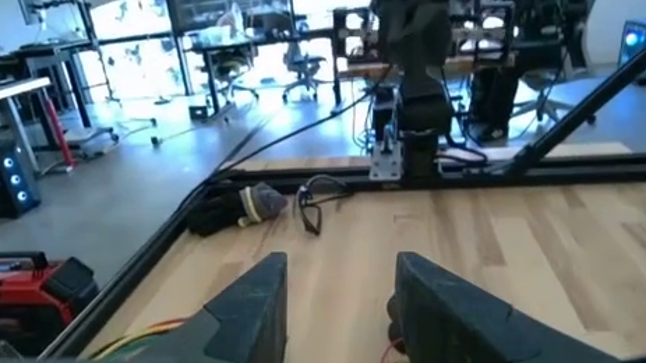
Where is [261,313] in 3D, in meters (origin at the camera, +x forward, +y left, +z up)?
(0.072, 0.010, -0.021)

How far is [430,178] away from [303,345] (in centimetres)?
40.5

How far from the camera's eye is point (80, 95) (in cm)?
481.6

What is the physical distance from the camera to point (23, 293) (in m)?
1.464

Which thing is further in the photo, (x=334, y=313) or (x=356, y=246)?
(x=356, y=246)

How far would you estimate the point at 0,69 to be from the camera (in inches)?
156.00

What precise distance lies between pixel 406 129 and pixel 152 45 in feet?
17.078

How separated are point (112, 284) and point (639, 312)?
57.7cm

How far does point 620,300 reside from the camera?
45.5 cm

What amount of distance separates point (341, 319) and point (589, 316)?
9.55 inches

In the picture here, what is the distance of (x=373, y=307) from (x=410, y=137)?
327mm

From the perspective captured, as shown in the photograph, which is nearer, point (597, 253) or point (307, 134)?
point (597, 253)

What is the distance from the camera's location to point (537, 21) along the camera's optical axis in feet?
8.713

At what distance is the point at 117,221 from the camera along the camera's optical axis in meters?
2.917

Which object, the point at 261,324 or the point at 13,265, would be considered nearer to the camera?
the point at 261,324

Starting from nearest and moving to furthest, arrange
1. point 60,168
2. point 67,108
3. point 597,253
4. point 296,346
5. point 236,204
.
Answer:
point 296,346 → point 597,253 → point 236,204 → point 60,168 → point 67,108

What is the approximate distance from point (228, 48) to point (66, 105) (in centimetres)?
187.2

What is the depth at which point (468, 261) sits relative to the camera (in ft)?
1.800

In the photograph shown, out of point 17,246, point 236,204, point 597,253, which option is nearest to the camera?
point 597,253

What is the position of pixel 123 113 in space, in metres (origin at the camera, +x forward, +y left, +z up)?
(5.288, 2.364, 0.799)

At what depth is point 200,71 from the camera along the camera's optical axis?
213.03 inches

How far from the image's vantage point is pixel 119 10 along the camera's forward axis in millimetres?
4963

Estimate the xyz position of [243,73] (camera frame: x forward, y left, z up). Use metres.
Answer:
(5.369, 0.944, 1.275)
